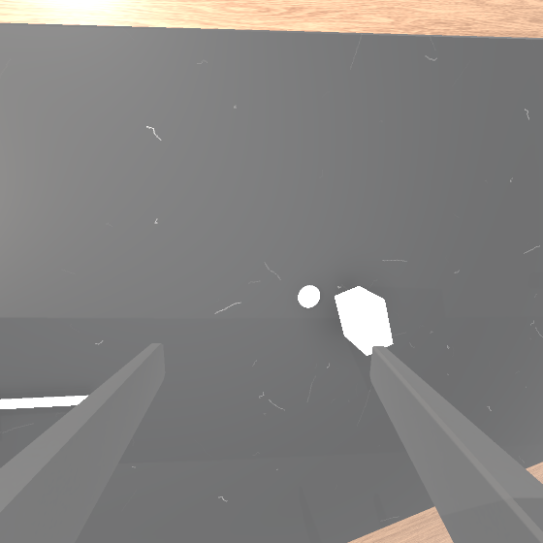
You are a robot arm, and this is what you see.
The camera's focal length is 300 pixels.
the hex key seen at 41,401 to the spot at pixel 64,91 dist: 20.5cm
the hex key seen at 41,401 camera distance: 20.8cm
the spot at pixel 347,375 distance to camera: 28.3cm
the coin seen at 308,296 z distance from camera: 24.8cm
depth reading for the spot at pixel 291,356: 26.0cm
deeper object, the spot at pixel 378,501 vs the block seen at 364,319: the spot at pixel 378,501
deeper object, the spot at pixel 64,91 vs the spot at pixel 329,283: the spot at pixel 329,283
